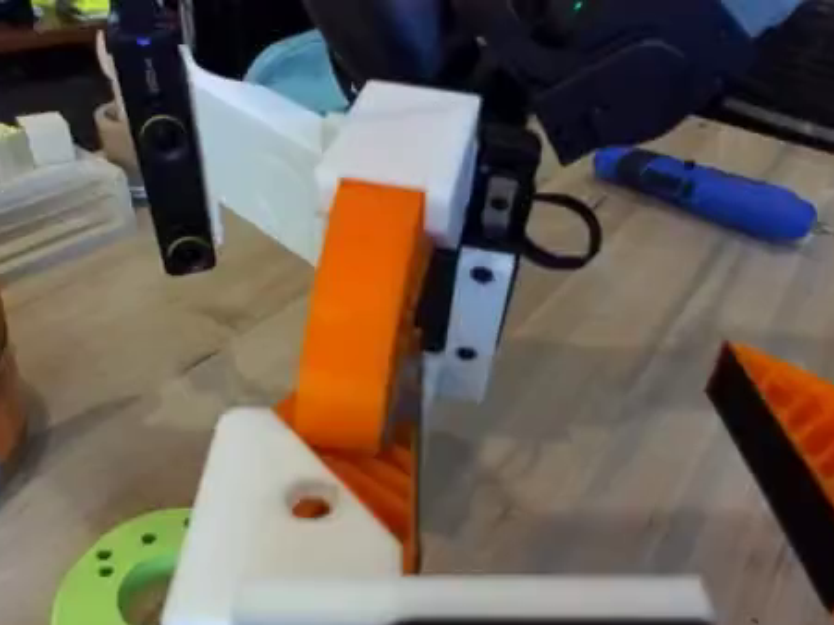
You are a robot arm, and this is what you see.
the blue screwdriver measured length: 20.5 centimeters
required jaw opening for the blue screwdriver: 4.6 centimeters
farther object (the blue screwdriver | the white holder block): the blue screwdriver
